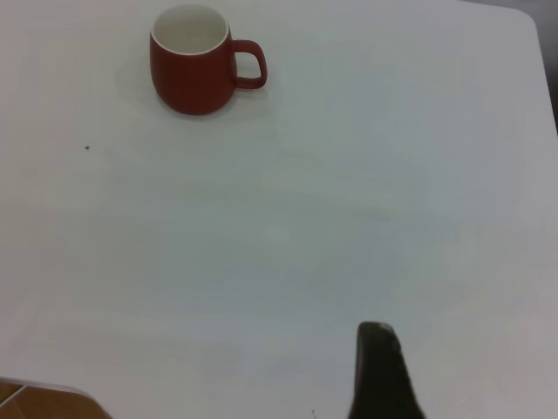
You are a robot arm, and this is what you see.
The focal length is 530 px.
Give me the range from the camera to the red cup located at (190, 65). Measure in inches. about 19.6in
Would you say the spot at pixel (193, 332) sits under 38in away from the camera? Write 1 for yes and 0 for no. 1
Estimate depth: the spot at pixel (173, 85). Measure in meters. about 0.521m
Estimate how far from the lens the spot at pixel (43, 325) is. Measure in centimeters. about 44.2cm
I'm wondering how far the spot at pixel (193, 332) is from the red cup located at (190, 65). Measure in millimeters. about 243mm
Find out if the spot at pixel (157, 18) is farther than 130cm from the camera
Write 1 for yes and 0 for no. 0
